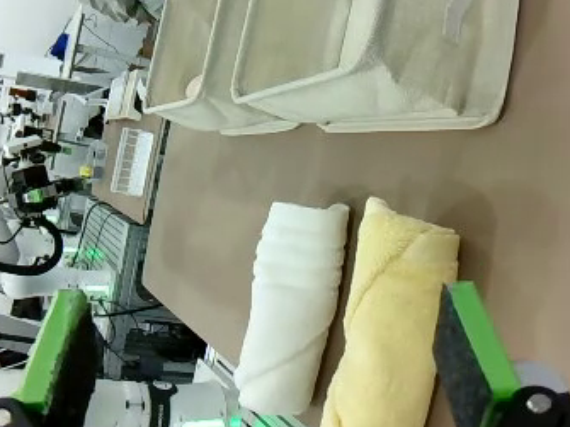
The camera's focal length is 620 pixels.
the white towel measured width	3.2 inches
depth reading for the white towel	22.3 inches
